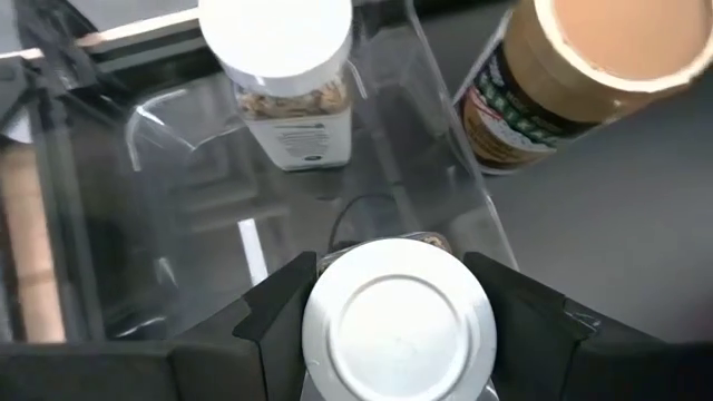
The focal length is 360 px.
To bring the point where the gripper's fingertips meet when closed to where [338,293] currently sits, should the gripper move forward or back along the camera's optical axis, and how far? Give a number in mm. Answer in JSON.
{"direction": "back", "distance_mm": 27}

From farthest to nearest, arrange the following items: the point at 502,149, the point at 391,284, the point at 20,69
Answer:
1. the point at 20,69
2. the point at 502,149
3. the point at 391,284

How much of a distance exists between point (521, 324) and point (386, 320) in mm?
29

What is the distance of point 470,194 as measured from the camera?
21.3 centimetres

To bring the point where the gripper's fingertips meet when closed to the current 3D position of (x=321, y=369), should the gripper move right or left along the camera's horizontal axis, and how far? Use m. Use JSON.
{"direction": "left", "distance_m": 0.019}

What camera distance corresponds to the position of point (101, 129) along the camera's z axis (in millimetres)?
204

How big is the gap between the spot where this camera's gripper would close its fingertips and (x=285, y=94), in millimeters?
63

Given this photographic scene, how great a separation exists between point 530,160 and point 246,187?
15.3 centimetres

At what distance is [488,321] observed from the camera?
0.083m

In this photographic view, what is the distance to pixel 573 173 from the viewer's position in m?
0.218

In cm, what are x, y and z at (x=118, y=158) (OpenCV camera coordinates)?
(-14.0, -2.6, 20.7)

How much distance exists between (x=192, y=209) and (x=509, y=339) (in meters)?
0.181

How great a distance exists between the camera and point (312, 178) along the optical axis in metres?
0.208

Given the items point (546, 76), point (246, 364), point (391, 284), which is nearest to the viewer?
point (246, 364)

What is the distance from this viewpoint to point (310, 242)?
20.2 cm

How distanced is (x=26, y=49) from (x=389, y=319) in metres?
0.252

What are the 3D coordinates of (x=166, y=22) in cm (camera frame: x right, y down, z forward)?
(-11.1, -10.4, 20.5)

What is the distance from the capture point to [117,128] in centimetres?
20.8

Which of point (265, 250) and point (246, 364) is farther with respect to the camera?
point (265, 250)

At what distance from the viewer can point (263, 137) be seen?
149 mm

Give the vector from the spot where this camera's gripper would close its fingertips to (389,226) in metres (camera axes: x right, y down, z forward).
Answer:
(0.007, -0.006, 0.096)

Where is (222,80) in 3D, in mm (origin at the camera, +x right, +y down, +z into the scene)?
(-83, -74, 216)

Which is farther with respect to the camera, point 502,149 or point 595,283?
point 595,283

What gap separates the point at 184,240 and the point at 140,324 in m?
0.050

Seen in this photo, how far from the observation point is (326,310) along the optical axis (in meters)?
0.082

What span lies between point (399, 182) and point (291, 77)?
117 millimetres
